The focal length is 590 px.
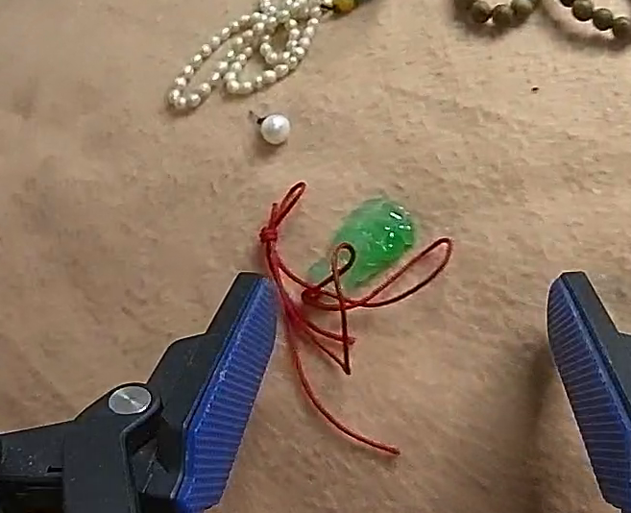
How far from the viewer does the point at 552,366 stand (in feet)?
0.40

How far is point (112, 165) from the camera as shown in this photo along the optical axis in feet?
0.62

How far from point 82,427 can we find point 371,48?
5.44 inches

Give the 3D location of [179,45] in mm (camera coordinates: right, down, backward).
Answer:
(-51, -74, -201)

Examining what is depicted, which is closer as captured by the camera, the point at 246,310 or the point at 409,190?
the point at 246,310

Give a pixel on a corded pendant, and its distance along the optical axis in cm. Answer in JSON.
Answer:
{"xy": [376, 238], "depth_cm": 14.5}

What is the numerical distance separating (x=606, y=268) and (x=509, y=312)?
0.03 metres

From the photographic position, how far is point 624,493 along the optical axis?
69 millimetres

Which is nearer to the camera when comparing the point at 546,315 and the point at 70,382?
the point at 546,315

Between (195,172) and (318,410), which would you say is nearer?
(318,410)

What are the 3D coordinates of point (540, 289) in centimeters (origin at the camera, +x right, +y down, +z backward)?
(5.1, 0.9, -12.9)

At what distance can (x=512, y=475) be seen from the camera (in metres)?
0.12

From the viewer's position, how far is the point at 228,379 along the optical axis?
97 mm

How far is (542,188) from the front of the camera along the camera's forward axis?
137mm

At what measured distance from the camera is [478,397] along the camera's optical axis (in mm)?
125

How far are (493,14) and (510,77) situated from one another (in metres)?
0.02

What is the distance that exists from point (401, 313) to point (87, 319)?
0.306 ft

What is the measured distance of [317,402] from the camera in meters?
0.14
